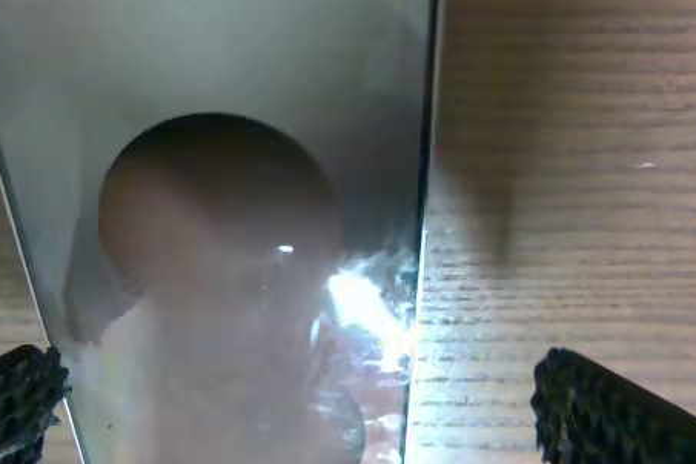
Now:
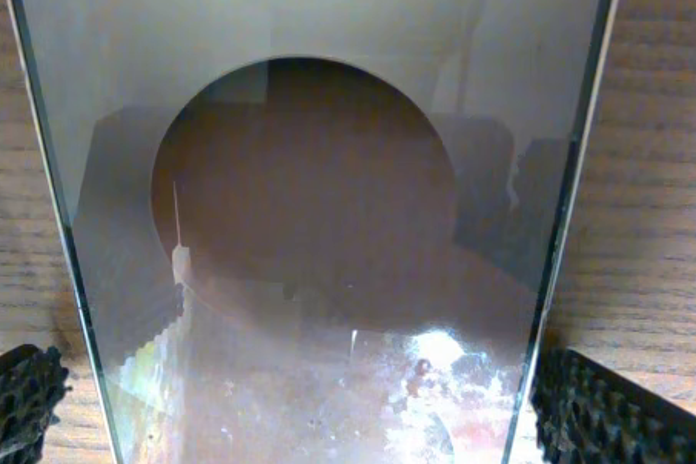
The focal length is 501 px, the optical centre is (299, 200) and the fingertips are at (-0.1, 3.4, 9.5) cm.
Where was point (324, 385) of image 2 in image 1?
[251, 371]
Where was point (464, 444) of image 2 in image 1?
[370, 410]
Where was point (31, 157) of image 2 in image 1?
out of view
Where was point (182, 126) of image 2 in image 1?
[116, 173]
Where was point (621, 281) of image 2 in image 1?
[486, 270]
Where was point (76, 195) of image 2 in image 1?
[33, 226]
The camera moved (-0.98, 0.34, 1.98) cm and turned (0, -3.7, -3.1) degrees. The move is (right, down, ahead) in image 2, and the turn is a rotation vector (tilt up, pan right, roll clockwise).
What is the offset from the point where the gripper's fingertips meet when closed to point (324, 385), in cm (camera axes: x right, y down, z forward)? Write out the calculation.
In image 1: (251, 371)
Lens distortion: small
With the camera's turn undone = (251, 371) rotated by (0, 3.7, 3.1) degrees = (274, 368)
Disparity in x = 274 - 324 = -50 px
Pixels from centre = 274 - 299 = -25 px
Depth = (focal length × move right - pixels from centre × move ahead) / disparity = (501 × (-0.98) - (-25) × 1.98) / (-50) = (-490.98 - (-49.5)) / (-50) = -441.48 / (-50) = 8.8 cm
Right of the camera = (x - centre x) × depth / focal length = (324 - 299) × 8.8 / 501 = 0.4 cm
Down from the camera = (y - centre y) × depth / focal length = (385 - 200) × 8.8 / 501 = 3.2 cm
From the fingertips = (right, down, depth) - fingertips = (0.4, 3.2, 8.8) - (-0.1, 3.4, 9.5) = (0.5, -0.2, -0.7) cm
Between the fingers? yes
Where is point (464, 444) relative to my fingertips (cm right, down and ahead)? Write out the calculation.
In image 1: (370, 410)
Lens distortion: small
With the camera's turn undone = (370, 410) rotated by (0, 3.7, 3.1) degrees = (392, 417)
Disparity in x = 392 - 464 = -72 px
Pixels from centre = 392 - 299 = 93 px
Depth = (focal length × move right - pixels from centre × move ahead) / disparity = (501 × (-0.98) - 93 × 1.98) / (-72) = (-490.98 - 184.14) / (-72) = -675.12 / (-72) = 9.4 cm
Right of the camera = (x - centre x) × depth / focal length = (464 - 299) × 9.4 / 501 = 3.1 cm
Down from the camera = (y - centre y) × depth / focal length = (444 - 200) × 9.4 / 501 = 4.6 cm
From the fingertips = (right, down, depth) - fingertips = (3.1, 4.6, 9.4) - (-0.1, 3.4, 9.5) = (3.2, 1.2, -0.1) cm
Between the fingers? maybe
